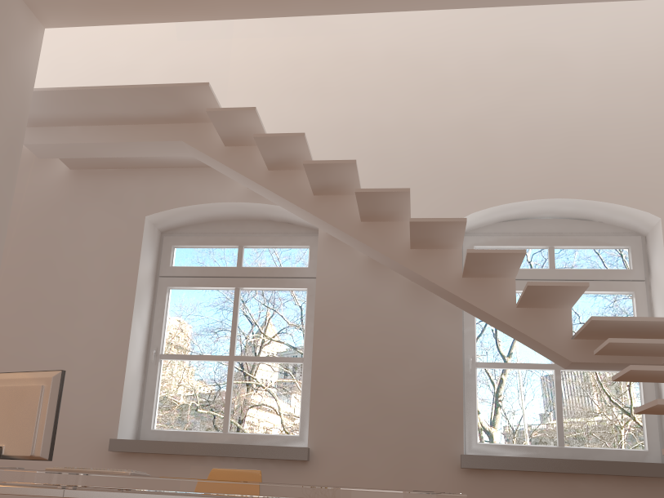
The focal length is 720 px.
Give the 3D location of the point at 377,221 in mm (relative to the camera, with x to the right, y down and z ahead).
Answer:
(276, -165, 4398)

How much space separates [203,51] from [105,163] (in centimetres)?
120

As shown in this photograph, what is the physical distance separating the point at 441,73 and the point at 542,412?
320cm

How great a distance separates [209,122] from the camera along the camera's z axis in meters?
4.76

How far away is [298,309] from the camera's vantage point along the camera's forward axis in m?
7.16

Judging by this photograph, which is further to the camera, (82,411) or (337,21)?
(337,21)

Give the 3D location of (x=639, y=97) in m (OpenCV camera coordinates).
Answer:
(2.16, -1.06, 5.20)

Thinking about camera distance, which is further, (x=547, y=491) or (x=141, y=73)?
(x=141, y=73)

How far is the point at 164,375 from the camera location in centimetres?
708

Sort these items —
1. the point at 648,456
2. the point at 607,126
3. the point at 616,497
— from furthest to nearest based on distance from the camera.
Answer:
the point at 607,126
the point at 648,456
the point at 616,497

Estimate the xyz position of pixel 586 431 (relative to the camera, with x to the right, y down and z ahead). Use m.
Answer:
(2.27, 1.63, 6.49)

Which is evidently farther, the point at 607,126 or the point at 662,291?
the point at 607,126

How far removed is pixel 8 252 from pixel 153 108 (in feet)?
5.78

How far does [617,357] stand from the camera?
3978 millimetres

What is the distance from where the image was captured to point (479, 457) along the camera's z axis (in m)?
4.45

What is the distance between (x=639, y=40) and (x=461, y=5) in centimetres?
191

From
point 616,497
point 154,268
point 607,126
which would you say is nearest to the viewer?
point 616,497

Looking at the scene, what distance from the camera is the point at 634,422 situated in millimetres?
6469

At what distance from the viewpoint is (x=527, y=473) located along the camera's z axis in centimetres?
446

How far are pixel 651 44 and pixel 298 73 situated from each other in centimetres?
257

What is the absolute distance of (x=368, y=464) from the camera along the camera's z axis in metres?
4.58

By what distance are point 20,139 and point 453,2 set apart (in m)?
2.61

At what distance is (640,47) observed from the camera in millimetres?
5328
